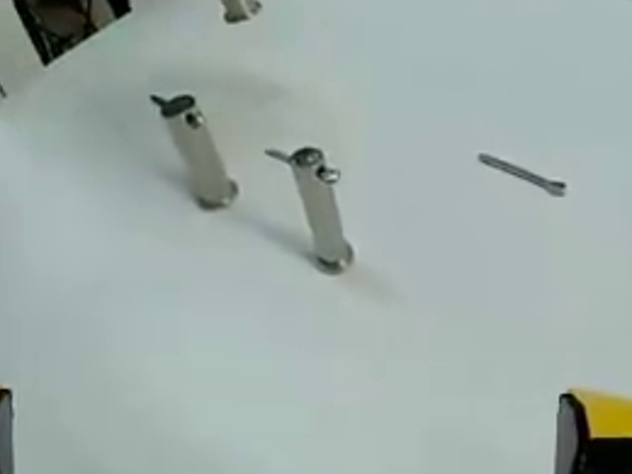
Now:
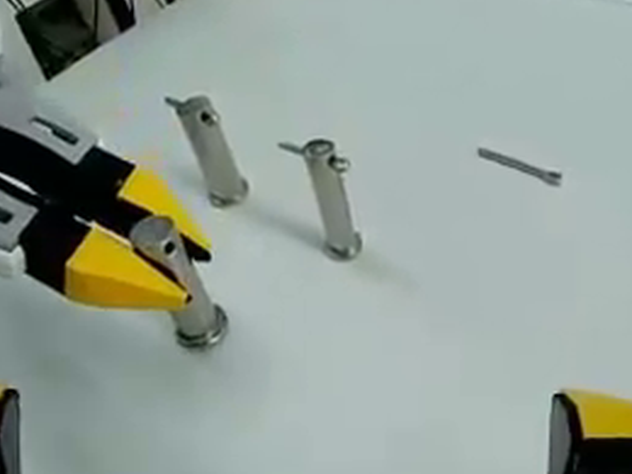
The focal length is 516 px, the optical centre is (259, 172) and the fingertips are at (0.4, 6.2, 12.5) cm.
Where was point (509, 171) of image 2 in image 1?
[510, 178]
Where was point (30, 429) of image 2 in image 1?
[19, 432]
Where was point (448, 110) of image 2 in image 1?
[450, 107]
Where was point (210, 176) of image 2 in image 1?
[196, 178]
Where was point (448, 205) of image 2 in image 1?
[445, 214]
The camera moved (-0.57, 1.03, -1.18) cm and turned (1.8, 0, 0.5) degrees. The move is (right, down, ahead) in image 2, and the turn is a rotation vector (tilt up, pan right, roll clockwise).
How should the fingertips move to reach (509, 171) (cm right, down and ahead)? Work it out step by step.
In image 1: (510, 178)
Lens distortion: large, but it has little effect on this depth
Corrected for the turn = (510, 178) rotated by (-1.8, 0, -0.5) degrees = (510, 192)
Parallax in y = 192 - 171 = 21 px
Pixels from centre = 192 - 172 = 20 px
Depth = (focal length * move down - pixels from centre * move ahead) / parallax = (516 * 1.03 - 20 * (-1.18)) / 21 = (531.48 - (-23.6)) / 21 = 555.08 / 21 = 26.4 cm
Right of the camera ≈ 13.9 cm
Down from the camera ≈ -0.1 cm
From the fingertips = (right, down, depth) - fingertips = (13.9, -0.1, 26.4) - (0.4, 6.2, 12.5) = (13.5, -6.3, 13.9) cm
Between the fingers? no
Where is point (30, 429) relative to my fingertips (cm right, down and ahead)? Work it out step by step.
In image 1: (19, 432)
Lens distortion: too large to triangulate
Depth ≈ 21.2 cm
Right of the camera ≈ -11.2 cm
Down from the camera ≈ 12.6 cm
From the fingertips = (right, down, depth) - fingertips = (-11.2, 12.6, 21.2) - (0.4, 6.2, 12.5) = (-11.6, 6.4, 8.7) cm
Between the fingers? no
